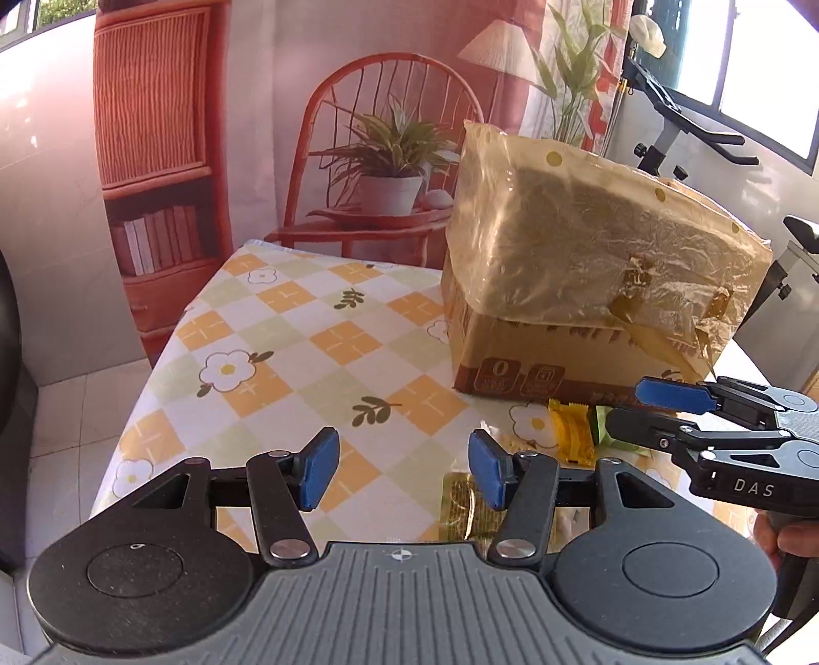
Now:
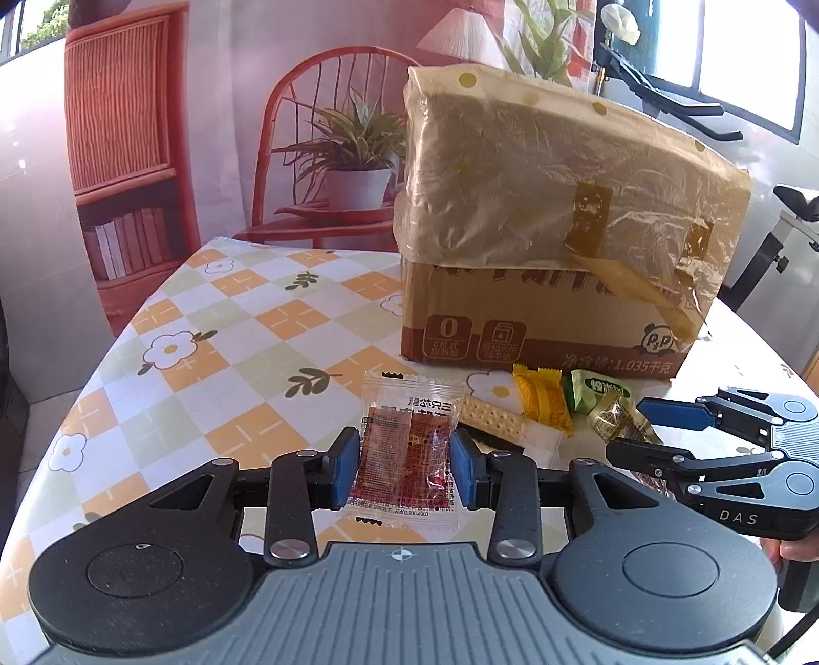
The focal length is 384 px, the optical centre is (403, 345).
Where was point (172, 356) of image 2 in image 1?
[231, 377]
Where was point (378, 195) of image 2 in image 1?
[409, 201]
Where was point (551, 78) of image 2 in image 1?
[580, 92]
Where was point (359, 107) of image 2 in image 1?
[397, 114]
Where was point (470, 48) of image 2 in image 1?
[507, 61]
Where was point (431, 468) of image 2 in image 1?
hidden
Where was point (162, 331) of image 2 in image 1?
[215, 348]
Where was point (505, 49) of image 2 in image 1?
[540, 63]
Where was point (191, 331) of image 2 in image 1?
[246, 350]
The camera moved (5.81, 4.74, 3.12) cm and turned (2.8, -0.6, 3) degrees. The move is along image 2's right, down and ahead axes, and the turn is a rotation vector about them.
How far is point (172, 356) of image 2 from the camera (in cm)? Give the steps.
Same point in image 1: (231, 377)
Lens distortion: too large to triangulate
Depth ≈ 32.2 cm
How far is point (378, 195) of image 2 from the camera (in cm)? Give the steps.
Same point in image 1: (409, 201)
Lens distortion: too large to triangulate
Depth ≈ 77.7 cm
